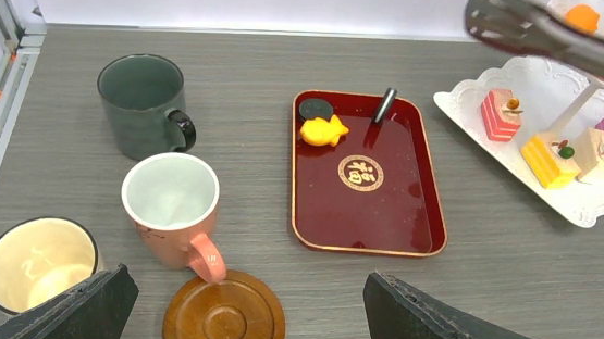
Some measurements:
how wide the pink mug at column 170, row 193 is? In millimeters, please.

66

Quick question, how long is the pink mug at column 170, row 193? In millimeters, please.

108

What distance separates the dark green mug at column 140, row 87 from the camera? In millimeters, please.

490

